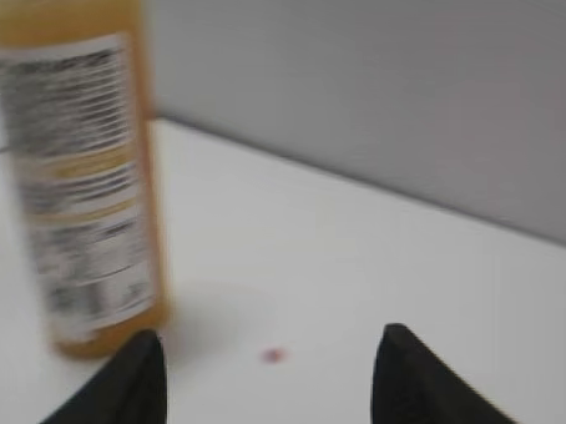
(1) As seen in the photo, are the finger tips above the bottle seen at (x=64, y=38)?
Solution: no
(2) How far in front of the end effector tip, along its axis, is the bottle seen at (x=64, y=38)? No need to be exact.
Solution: ~9 cm
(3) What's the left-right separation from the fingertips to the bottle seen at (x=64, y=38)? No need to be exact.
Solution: 6 cm to the left
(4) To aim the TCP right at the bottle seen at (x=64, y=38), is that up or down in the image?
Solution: up
